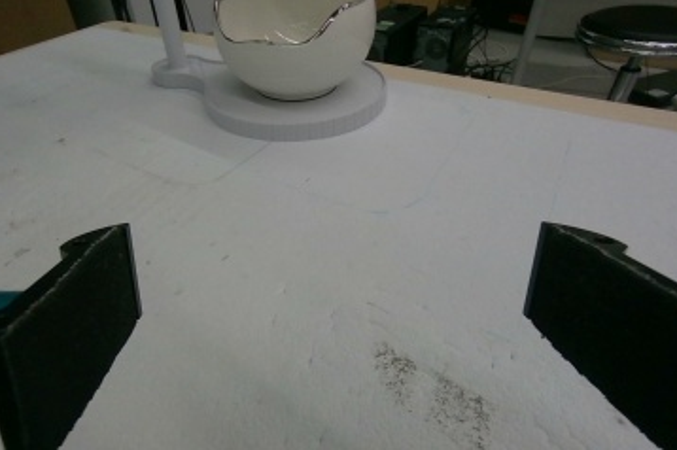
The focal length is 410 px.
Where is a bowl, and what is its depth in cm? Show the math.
Pixel: (303, 44)
Edge pixels: (220, 48), (369, 48)
Size in pixels = 369 − 220 = 149 px
Physical size ≈ 11.8 cm
Distance = focal length × physical size / size in pixels = 410 × 11.8 / 149 = 32.5 cm
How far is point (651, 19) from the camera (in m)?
1.049
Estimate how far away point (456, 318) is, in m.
0.189
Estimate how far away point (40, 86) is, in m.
0.472
